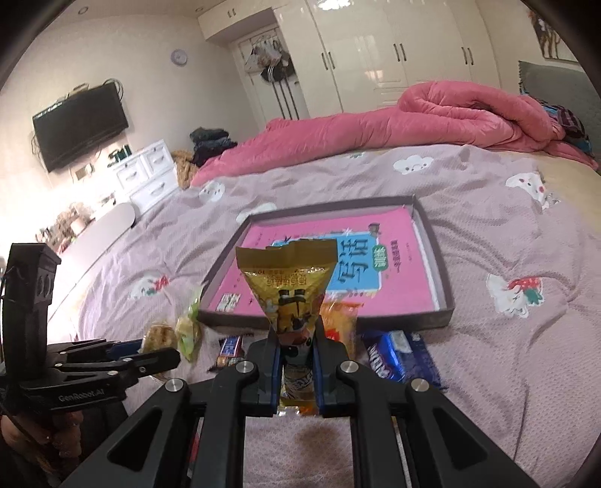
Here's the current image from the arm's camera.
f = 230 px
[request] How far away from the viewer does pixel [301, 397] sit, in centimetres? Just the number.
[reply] 11.4
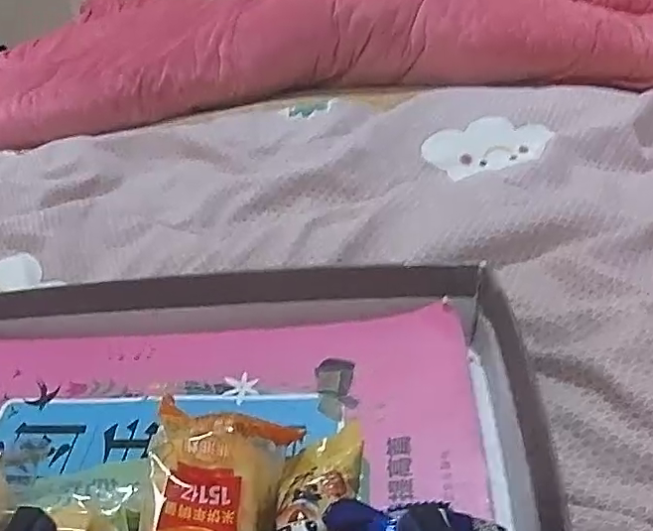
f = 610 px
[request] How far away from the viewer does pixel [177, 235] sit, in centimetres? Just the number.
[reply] 38.9
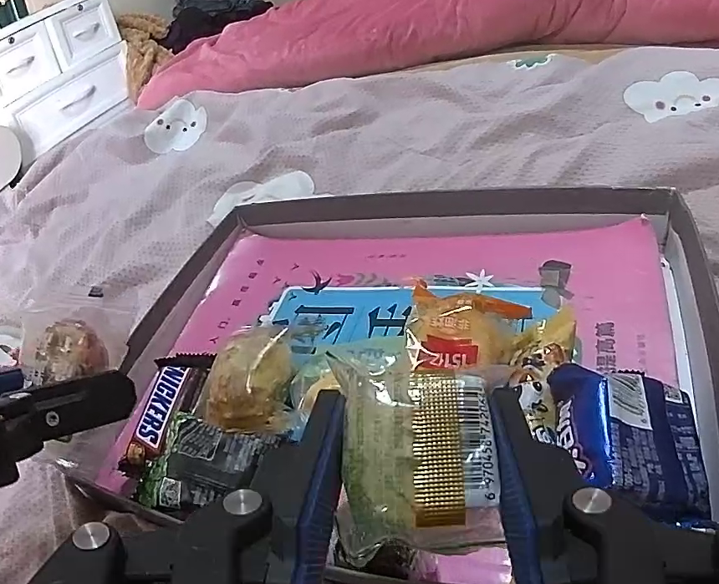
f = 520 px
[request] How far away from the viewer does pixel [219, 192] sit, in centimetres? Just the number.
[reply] 45.0
